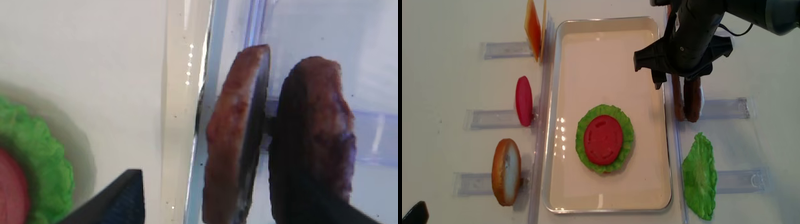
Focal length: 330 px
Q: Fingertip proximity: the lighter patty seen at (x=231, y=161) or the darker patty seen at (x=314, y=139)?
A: The lighter patty.
